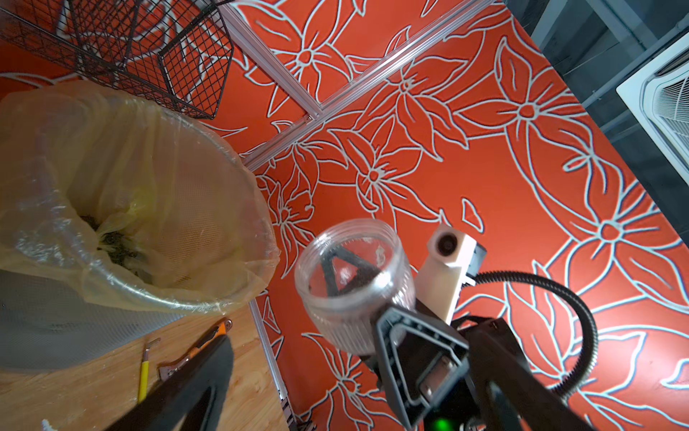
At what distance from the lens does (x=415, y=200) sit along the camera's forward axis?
0.64 m

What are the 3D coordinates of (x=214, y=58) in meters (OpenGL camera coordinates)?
(-0.249, 0.261, -0.446)

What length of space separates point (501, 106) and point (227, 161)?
63.2 cm

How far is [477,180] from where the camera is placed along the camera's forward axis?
60.0cm

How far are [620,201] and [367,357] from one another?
0.65 metres

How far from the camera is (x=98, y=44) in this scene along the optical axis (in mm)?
342

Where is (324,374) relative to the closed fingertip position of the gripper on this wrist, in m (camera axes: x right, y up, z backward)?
(-0.068, -0.391, -0.591)

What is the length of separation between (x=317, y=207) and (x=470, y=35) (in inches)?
23.73

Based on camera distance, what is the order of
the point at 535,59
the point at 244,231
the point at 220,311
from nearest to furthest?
1. the point at 220,311
2. the point at 244,231
3. the point at 535,59

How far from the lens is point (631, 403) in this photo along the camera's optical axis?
18.72 inches

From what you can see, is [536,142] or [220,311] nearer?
[220,311]

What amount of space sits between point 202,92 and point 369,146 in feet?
1.37

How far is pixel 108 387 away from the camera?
36.4 cm

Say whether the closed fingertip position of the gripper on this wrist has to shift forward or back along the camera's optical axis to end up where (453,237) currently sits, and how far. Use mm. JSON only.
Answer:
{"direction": "forward", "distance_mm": 147}

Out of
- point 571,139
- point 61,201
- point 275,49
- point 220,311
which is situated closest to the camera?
point 61,201

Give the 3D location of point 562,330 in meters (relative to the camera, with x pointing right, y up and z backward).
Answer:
(0.459, -0.247, -0.519)

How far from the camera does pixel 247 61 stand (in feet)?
1.61

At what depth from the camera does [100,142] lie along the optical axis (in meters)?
0.29

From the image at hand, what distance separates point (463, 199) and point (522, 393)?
59.6cm

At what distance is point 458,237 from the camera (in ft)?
0.78

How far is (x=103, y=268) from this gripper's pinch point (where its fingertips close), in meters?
0.22

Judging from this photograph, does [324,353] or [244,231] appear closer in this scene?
[244,231]

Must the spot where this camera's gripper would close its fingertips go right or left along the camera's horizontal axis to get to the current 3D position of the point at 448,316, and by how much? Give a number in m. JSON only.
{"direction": "right", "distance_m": 0.091}

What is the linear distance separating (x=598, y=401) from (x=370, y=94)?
0.84 metres

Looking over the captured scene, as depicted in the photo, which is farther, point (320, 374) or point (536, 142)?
point (320, 374)

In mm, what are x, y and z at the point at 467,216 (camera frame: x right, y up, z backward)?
(296, -18, -600)

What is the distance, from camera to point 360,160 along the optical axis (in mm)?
704
